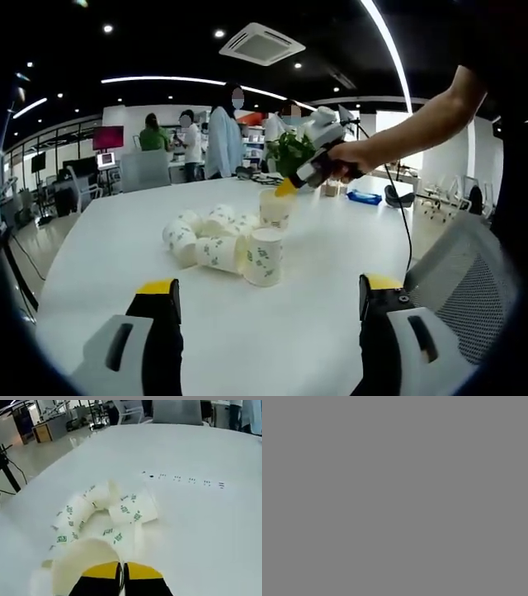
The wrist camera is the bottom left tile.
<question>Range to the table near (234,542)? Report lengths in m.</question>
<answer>~0.230 metres.</answer>
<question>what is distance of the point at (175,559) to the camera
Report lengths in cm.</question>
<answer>~23.5 centimetres.</answer>
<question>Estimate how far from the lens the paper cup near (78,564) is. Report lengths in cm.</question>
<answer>~12.3 centimetres.</answer>
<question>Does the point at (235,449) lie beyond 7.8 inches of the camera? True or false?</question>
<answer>True.</answer>
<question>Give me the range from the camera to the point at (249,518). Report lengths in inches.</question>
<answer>~10.1 inches.</answer>
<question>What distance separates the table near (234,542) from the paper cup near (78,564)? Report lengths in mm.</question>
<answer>~269 millimetres.</answer>
